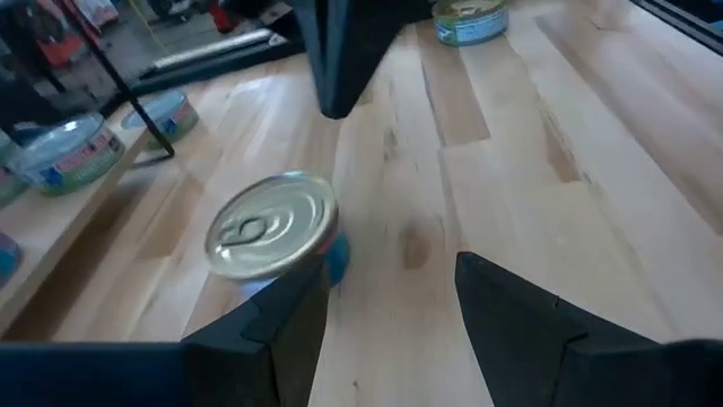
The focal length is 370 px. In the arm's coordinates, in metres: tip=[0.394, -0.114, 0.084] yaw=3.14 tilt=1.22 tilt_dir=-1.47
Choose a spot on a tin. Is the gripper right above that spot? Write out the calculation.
Tin: pixel (275, 226)
Going straight down, the gripper lands at: (439, 395)
Error right in the picture ~ -0.074 m
Error up in the picture ~ 0.080 m
Picture right, in the arm's axes = (cos(yaw), sin(yaw)) = (cos(3.14), sin(3.14)) = (-1.000, 0.002)
Picture up, in the arm's axes = (-sin(yaw), cos(yaw)) = (-0.002, -1.000)
Move = error right * picture right + error up * picture up = -0.074 * (-1.000, 0.002) + 0.080 * (-0.002, -1.000) = (0.074, -0.080) m
Goal = tip + move = (0.394, -0.114) + (0.074, -0.080) = (0.468, -0.194) m
Length of the move = sqrt(0.074**2 + (-0.080)**2) = 0.109 m
Lined up (within 0.02 m)? 0.109 >= 0.02, so no
